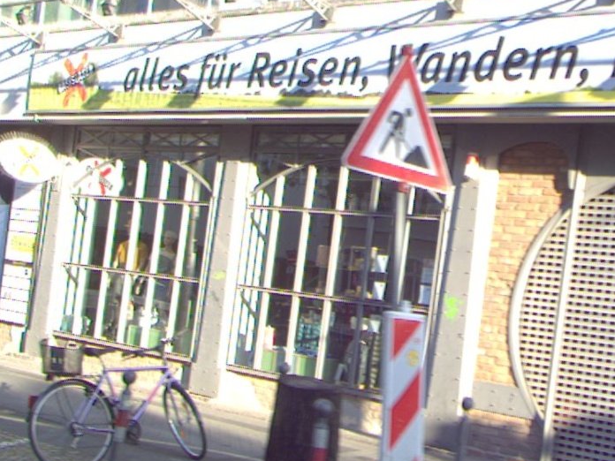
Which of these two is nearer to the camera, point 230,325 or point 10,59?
point 230,325

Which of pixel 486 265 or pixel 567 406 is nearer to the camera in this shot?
pixel 567 406

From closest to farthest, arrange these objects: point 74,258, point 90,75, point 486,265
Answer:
1. point 486,265
2. point 90,75
3. point 74,258

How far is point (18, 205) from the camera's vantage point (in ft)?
50.1

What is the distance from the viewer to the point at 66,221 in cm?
1447

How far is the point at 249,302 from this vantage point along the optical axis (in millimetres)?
12258

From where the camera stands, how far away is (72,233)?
1453 cm

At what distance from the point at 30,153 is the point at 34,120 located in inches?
21.3

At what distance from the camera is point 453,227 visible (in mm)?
10029

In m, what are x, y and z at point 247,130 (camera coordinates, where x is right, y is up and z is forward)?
(-0.76, 1.29, 12.24)

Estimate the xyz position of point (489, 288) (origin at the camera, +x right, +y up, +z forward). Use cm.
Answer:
(206, -63, 967)

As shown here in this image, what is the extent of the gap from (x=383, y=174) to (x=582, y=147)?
4.91 meters

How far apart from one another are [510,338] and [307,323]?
3.07 meters

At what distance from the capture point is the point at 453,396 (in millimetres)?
9650

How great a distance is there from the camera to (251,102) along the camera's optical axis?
11445mm

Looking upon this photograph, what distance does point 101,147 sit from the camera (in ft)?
46.2

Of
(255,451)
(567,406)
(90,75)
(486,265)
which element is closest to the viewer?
(255,451)

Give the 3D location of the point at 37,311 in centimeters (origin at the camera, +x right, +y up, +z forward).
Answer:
(-425, -128, 1452)

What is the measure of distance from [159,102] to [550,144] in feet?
18.5

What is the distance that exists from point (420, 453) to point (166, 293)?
925 centimetres

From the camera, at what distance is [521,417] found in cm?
917

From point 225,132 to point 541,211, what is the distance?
4875 millimetres

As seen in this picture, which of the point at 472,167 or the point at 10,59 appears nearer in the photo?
the point at 472,167
